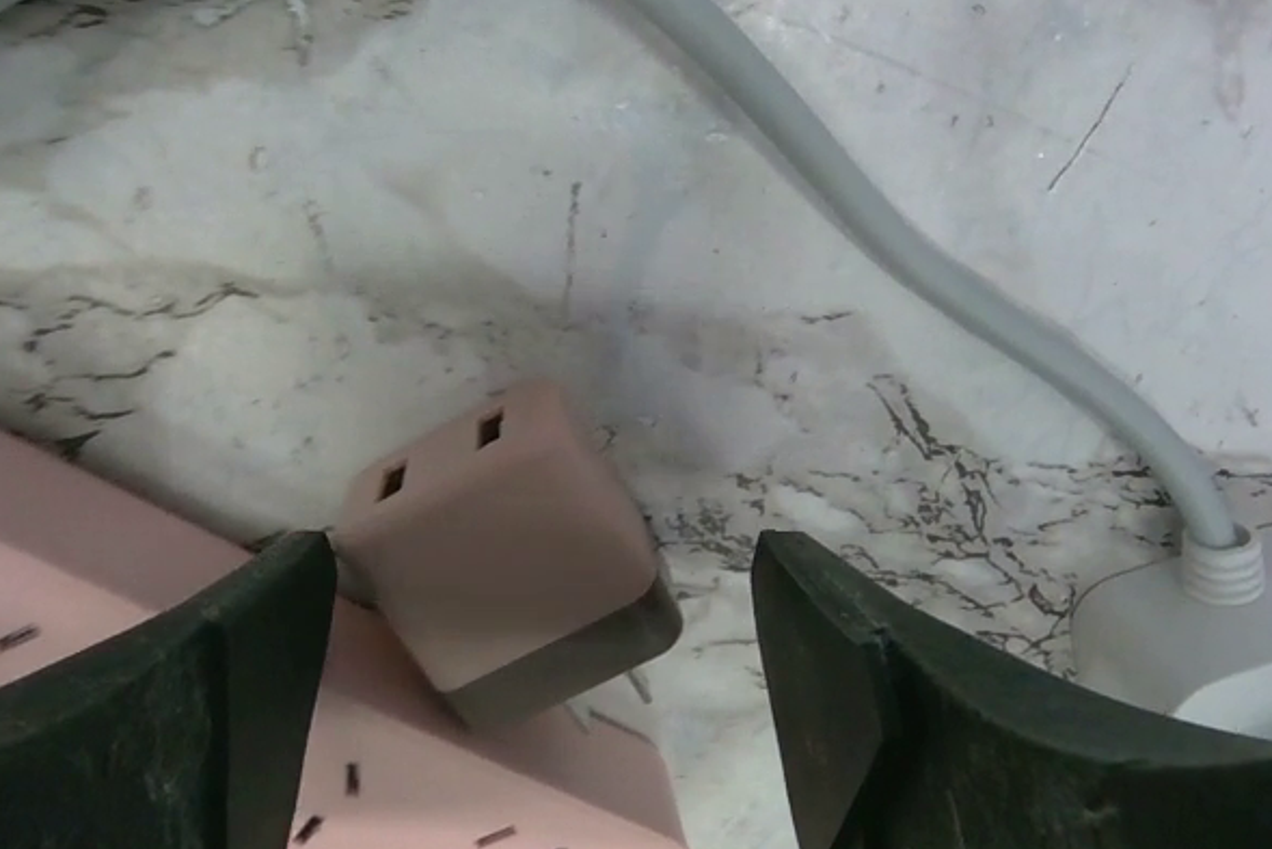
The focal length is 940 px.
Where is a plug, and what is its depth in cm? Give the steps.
Pixel: (495, 545)
Opposite edges: (433, 430), (576, 694)
Span in the image = √((576 - 433)² + (694 - 430)²) = 300 px
Physical span ≈ 4.8 cm
Depth = focal length · physical span / span in the image = 940 · 4.8 / 300 = 15.0 cm
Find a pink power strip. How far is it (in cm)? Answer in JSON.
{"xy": [502, 837], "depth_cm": 16.5}
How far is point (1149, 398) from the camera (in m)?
0.168
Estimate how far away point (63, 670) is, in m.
0.091
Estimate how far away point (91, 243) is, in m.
0.140
